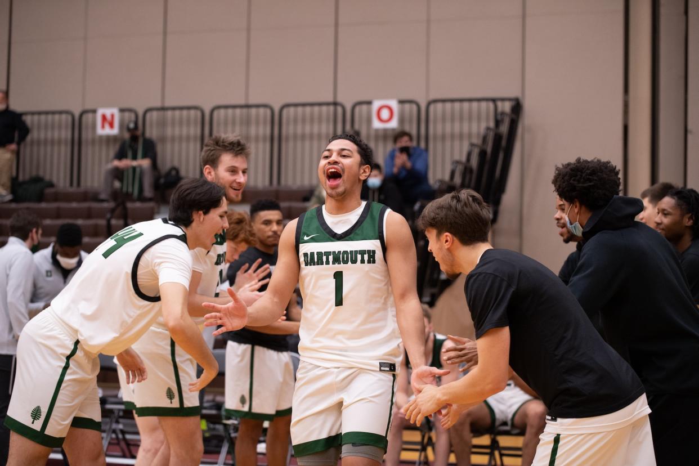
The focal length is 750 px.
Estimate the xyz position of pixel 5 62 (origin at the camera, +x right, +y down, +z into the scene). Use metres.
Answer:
(-6.21, -3.07, 13.58)

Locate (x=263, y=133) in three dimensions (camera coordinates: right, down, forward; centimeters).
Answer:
(-143, -166, 1255)

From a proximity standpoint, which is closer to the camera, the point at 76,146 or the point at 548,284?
the point at 548,284

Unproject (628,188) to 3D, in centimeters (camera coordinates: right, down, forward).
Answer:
(379, -61, 1022)

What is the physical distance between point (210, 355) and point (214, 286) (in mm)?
895

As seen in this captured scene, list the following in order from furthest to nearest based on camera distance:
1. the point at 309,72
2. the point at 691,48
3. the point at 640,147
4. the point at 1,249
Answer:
the point at 309,72
the point at 640,147
the point at 691,48
the point at 1,249

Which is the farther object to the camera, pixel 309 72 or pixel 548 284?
pixel 309 72

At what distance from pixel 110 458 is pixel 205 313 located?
3.25 metres

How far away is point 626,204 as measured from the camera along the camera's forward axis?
324 cm

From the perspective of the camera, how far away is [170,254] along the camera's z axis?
137 inches

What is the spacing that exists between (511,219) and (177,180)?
5.25 metres

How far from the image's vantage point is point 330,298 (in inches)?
138

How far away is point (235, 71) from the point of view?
1262cm

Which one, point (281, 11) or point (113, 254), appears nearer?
point (113, 254)

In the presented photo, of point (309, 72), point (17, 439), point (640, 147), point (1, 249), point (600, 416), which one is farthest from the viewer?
point (309, 72)

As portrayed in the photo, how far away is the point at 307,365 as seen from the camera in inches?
138

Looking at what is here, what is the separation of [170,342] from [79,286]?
769mm

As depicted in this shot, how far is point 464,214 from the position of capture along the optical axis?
2.83 meters

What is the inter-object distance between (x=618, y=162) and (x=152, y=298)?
28.8ft

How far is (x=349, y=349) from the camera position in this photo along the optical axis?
343 centimetres

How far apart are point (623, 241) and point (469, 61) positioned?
890cm

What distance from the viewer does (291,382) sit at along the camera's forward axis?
5133 millimetres

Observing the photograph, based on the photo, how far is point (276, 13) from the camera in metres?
12.5
